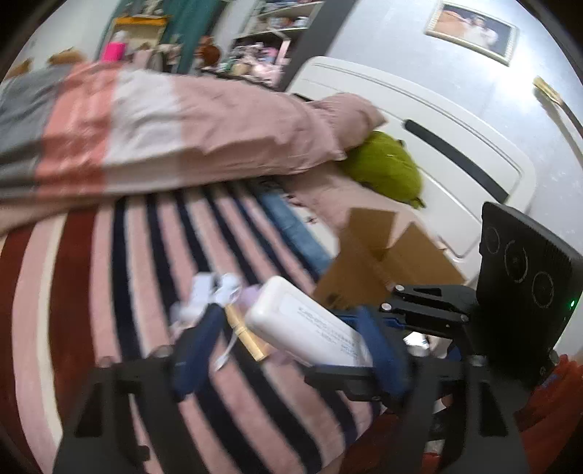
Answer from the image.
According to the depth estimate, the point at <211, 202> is 47.6 cm from the camera.
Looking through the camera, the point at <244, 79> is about 110.0 cm away.
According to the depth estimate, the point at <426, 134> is 69.6 cm from the camera.
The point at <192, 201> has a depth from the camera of 44.9 cm.
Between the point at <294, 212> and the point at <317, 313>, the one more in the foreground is the point at <317, 313>.
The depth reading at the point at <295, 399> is 23.0 cm.
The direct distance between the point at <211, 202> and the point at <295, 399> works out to 42.1 cm.
